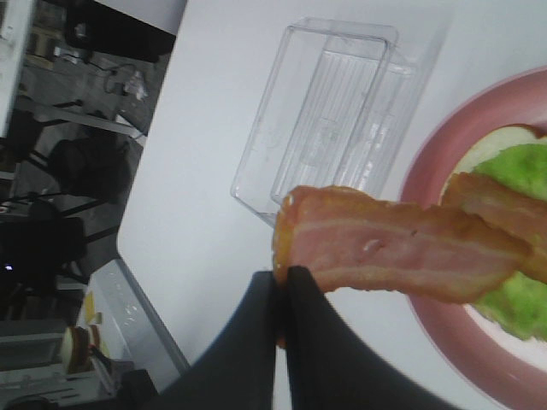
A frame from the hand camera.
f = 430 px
What distance separates the spot at (404, 319) from the camera?

0.34 m

Which has the larger depth value, the spot at (499, 393) or the spot at (321, 293)?

the spot at (499, 393)

Estimate the distance from the camera to the spot at (21, 148).

2.66 m

distance camera the spot at (67, 180)

2.42 m

Judging from the image, how far is the spot at (321, 293) from the spot at (499, 393)?

0.22 m

